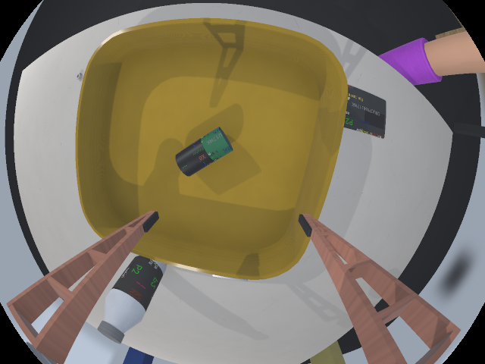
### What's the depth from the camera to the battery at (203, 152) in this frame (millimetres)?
142 millimeters

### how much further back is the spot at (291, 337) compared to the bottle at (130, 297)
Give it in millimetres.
171 millimeters

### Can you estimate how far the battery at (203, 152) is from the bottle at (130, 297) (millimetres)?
182 millimeters

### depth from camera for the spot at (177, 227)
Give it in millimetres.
193 millimeters

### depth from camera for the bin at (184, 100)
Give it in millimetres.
153 millimeters

